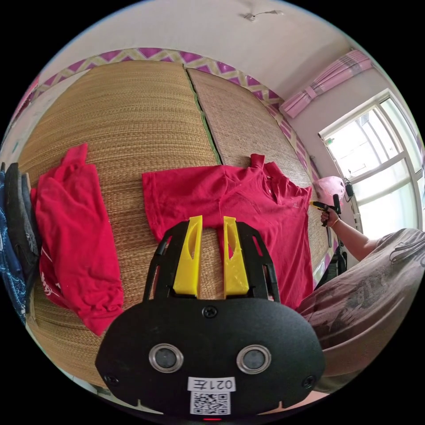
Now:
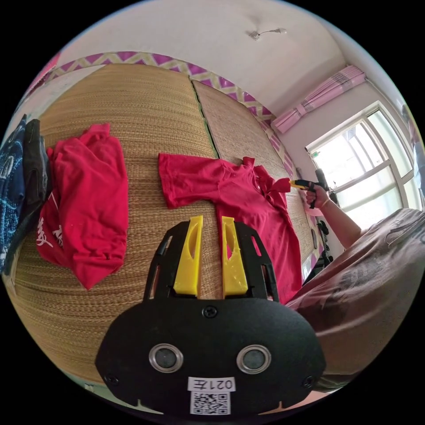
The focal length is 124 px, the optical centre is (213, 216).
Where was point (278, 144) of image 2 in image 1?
[289, 130]
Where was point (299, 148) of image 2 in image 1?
[312, 135]
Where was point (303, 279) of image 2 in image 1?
[315, 284]
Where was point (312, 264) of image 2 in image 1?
[326, 265]
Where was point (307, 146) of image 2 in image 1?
[320, 132]
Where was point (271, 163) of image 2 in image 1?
[283, 155]
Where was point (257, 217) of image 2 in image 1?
[268, 232]
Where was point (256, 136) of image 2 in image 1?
[265, 124]
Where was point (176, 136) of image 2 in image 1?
[166, 142]
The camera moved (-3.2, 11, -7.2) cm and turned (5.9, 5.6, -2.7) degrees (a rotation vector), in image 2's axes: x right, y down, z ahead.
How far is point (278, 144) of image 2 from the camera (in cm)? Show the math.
In image 1: (289, 130)
Lens distortion: too large to triangulate
Estimated depth ≈ 154.6 cm
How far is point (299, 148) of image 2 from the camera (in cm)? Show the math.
In image 1: (312, 135)
Lens distortion: too large to triangulate
Estimated depth ≈ 157.2 cm
